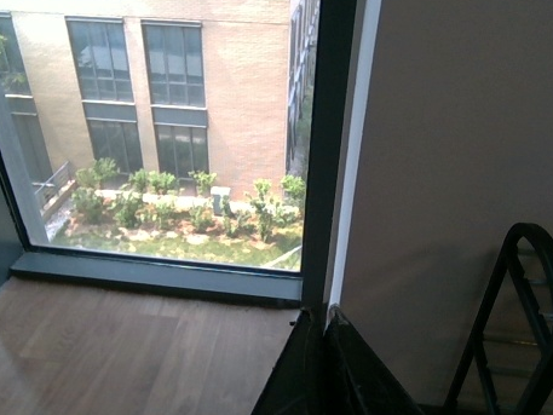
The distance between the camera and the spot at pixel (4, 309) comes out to 110.5 centimetres.
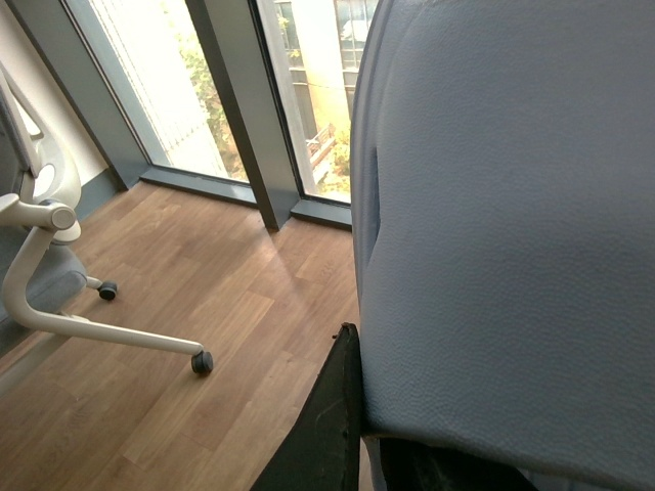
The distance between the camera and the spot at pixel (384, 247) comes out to 8.1 centimetres.
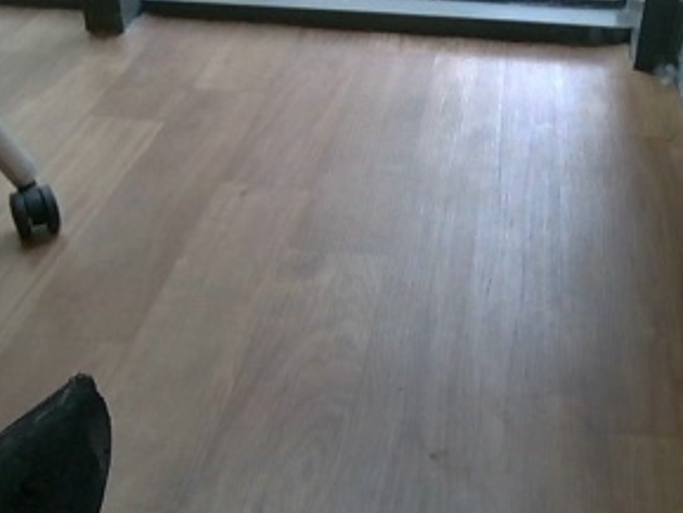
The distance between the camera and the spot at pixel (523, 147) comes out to 113.0 centimetres.
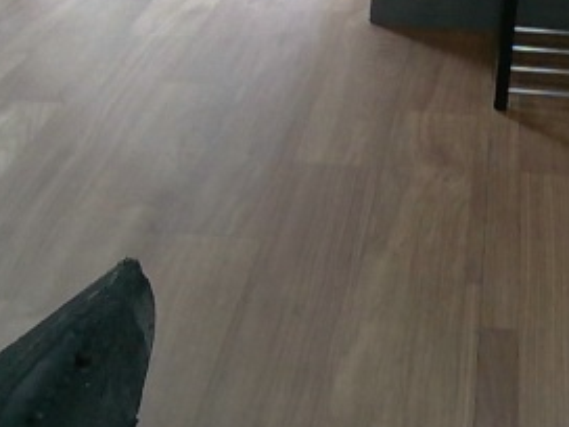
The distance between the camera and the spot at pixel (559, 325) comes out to 73.2 centimetres.
